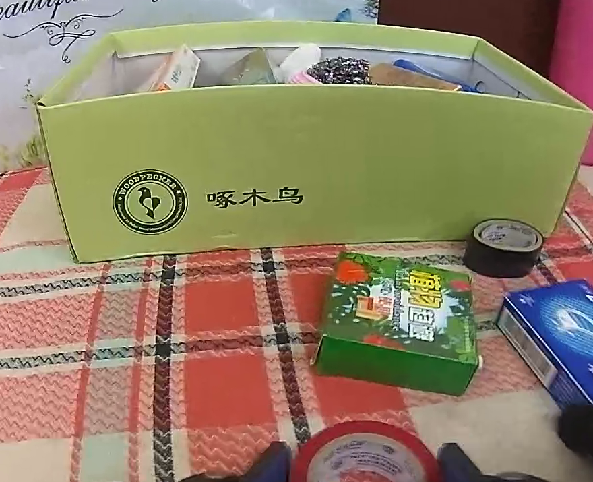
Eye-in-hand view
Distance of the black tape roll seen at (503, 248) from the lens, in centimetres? ~24.7 centimetres
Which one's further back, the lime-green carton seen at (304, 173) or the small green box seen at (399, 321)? the lime-green carton
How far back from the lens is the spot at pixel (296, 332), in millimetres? ~212 millimetres
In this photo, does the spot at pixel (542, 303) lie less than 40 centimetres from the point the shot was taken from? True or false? true
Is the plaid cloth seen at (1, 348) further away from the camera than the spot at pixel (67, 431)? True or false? true
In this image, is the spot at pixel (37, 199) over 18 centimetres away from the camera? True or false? true
